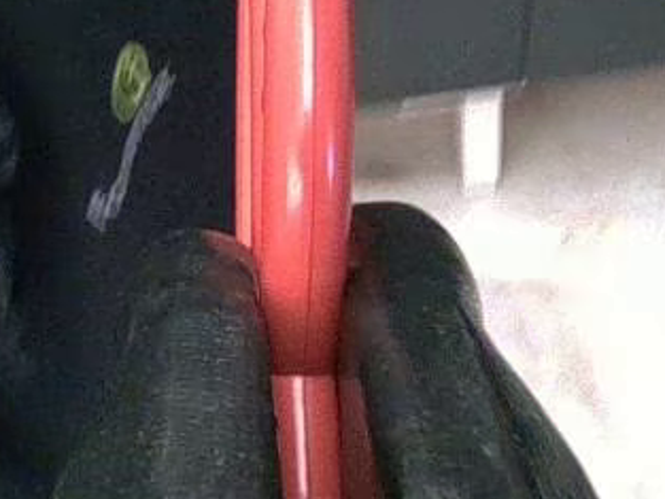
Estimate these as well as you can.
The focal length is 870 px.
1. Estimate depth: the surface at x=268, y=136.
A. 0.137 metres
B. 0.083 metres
B
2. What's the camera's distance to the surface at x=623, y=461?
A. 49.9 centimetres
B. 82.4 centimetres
B
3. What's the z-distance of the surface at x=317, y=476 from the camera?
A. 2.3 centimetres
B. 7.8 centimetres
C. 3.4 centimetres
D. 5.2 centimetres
B
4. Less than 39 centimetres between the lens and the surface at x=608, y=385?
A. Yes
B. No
B
